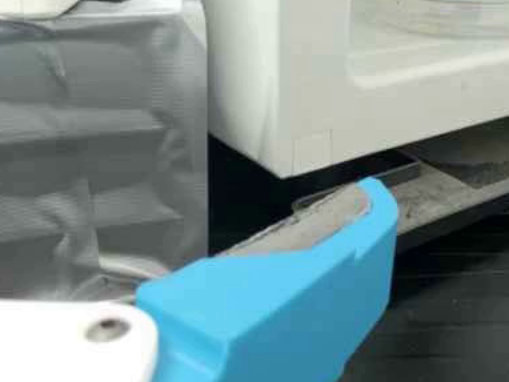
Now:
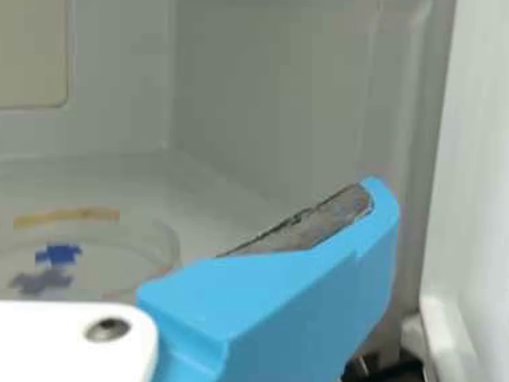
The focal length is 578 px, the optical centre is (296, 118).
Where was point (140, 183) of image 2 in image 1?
out of view
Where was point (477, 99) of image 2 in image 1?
out of view
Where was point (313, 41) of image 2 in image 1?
out of view
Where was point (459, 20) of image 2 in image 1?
out of view
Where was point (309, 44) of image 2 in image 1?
out of view
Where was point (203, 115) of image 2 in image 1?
out of view
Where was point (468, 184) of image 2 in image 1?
out of view
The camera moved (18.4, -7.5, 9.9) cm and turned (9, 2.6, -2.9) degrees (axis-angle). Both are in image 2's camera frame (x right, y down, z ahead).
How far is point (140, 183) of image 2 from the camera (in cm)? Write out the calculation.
In image 1: out of view, so can't triangulate
Depth ≈ 40.4 cm
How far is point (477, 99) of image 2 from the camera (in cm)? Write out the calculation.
In image 1: out of view, so can't triangulate
Depth ≈ 21.0 cm
